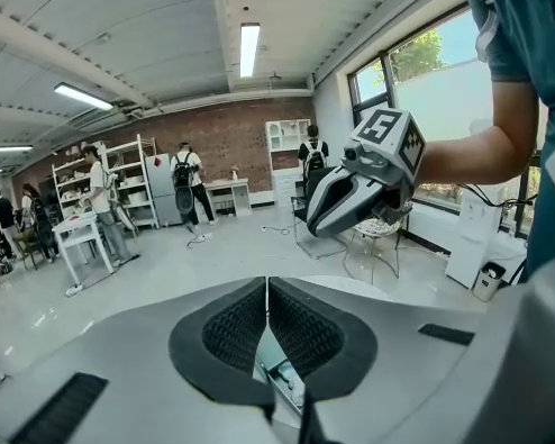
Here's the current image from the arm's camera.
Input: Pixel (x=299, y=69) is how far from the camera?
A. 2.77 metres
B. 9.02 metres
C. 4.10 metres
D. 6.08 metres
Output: A
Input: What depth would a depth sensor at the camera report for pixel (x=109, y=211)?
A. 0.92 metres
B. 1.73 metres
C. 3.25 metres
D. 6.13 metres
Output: B
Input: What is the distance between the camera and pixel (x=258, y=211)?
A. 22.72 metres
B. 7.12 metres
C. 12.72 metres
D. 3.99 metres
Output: D
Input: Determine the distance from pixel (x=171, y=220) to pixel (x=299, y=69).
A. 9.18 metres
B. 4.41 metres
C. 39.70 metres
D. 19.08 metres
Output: B
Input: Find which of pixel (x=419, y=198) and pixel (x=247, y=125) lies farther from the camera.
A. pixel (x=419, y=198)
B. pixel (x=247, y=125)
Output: B
